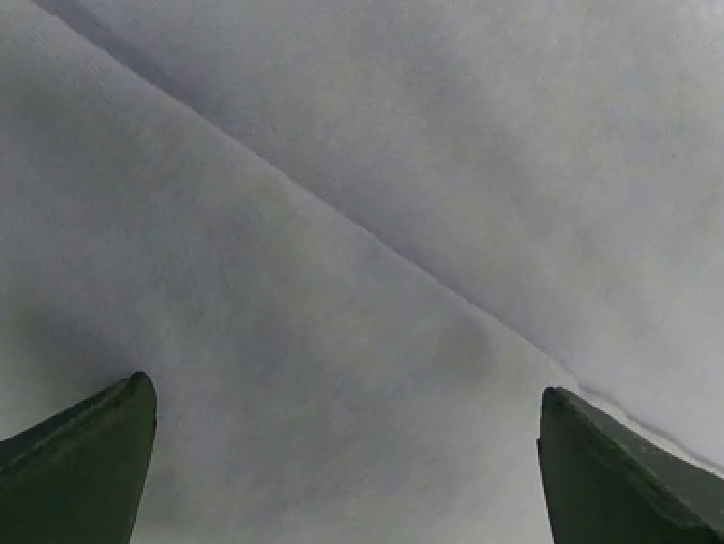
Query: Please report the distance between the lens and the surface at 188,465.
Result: 17.3 cm
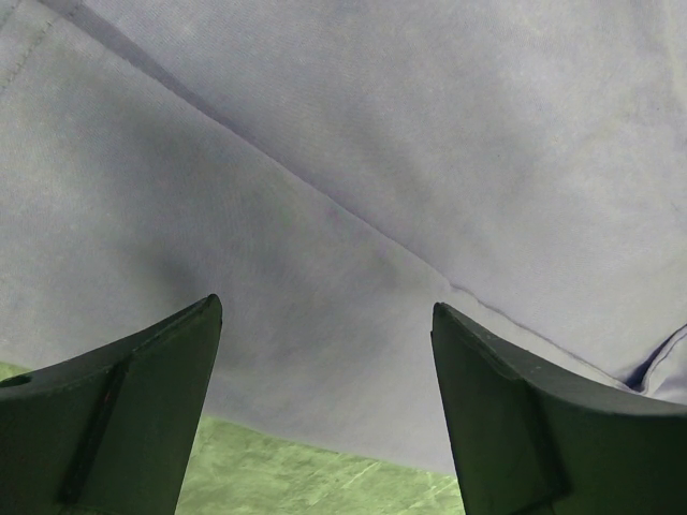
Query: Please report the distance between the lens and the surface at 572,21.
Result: 16.7 cm
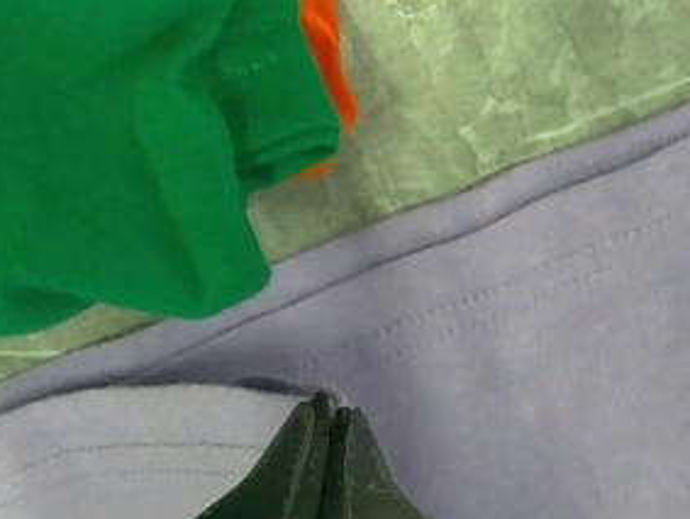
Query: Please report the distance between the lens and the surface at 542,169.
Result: 18.8 cm
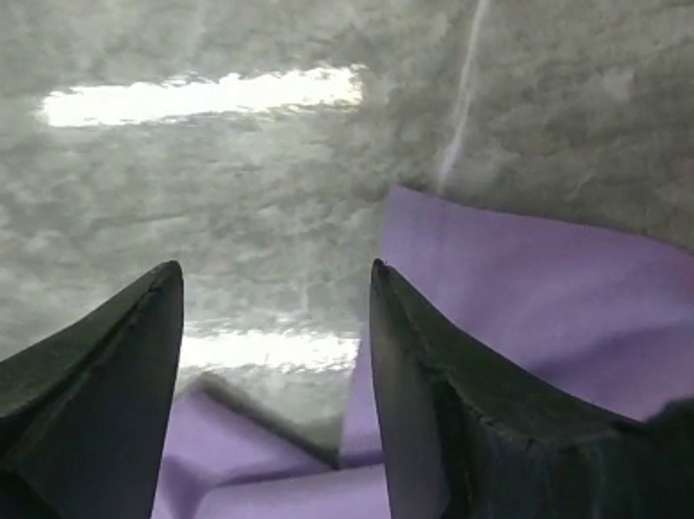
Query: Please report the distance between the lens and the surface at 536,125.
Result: 17.9 cm
